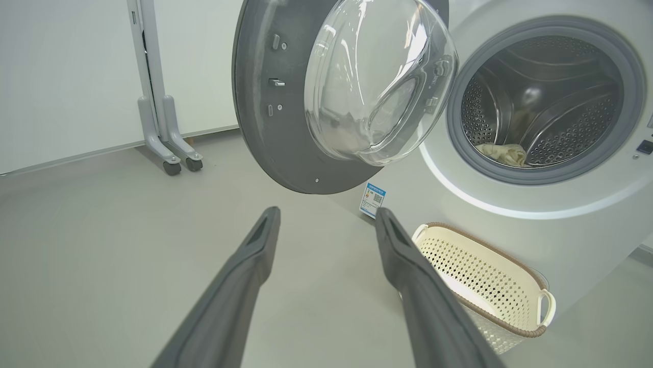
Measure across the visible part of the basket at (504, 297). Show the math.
Actual size ≈ 28.6 cm
Edge pixels: (452, 227), (534, 337)
Apparent size = √((534 − 452)² + (337 − 227)²) = 137 px
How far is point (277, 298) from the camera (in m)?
0.574
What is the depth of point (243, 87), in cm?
28.8
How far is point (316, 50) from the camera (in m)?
0.306
